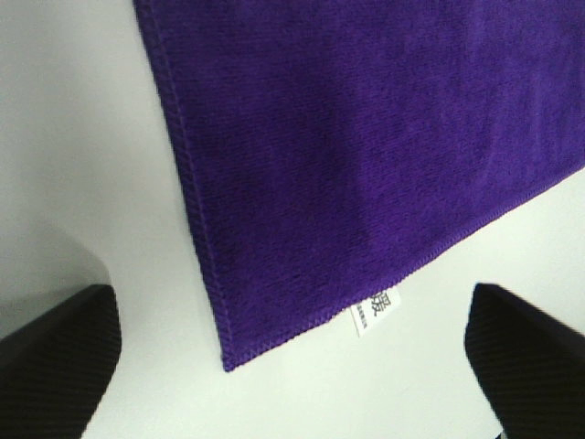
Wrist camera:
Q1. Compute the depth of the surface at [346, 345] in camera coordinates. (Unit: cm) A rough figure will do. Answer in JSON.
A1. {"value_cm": 17}

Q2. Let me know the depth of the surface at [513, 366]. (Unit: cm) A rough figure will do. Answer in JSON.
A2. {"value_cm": 10}

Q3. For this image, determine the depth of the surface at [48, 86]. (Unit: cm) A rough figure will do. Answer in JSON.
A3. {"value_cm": 9}

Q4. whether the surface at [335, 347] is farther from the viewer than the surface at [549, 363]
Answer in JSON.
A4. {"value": true}

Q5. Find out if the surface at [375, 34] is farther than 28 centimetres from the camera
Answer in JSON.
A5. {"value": false}

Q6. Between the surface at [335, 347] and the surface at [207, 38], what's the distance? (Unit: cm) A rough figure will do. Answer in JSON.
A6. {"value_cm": 11}

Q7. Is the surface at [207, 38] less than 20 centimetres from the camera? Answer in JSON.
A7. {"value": true}

